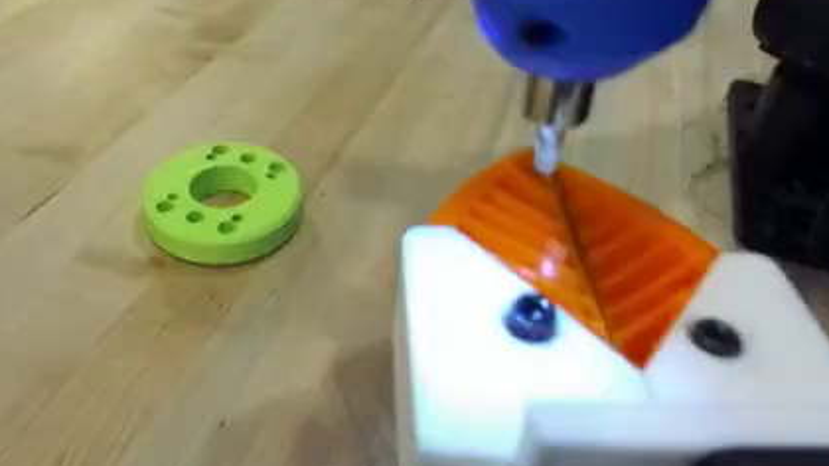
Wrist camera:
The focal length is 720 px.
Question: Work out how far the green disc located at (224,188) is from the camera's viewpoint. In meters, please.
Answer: 0.422 m, roughly.

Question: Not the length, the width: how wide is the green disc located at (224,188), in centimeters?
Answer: Looks like 8.5 cm.

